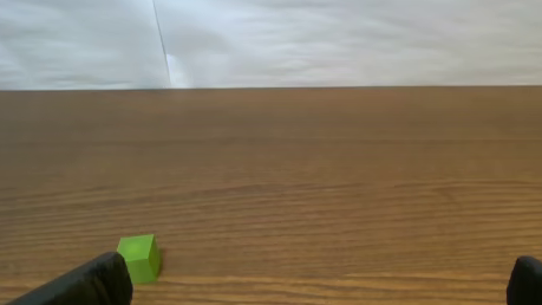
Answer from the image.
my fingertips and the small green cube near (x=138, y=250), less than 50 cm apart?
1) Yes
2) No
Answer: 1) Yes
